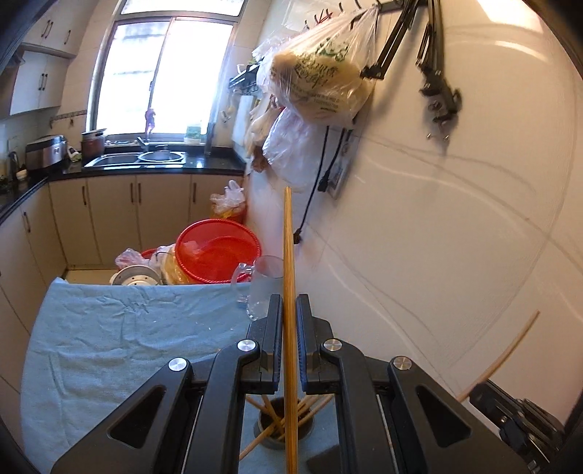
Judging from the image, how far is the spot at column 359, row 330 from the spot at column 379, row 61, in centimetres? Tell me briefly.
Looks like 61.4 cm.
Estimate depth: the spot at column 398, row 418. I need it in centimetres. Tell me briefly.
Around 4.6 cm.
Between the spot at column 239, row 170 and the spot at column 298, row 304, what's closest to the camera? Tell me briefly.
Should be the spot at column 298, row 304.
